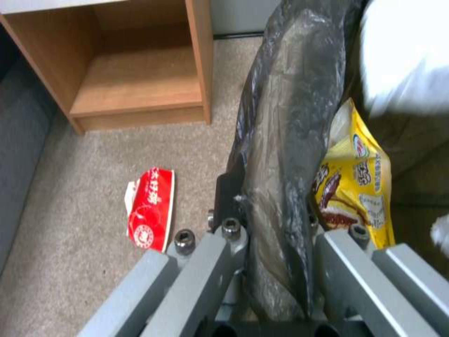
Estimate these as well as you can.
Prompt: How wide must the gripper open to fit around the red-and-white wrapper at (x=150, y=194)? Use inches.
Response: 3.9 inches

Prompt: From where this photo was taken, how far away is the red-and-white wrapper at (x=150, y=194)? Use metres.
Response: 0.539 metres

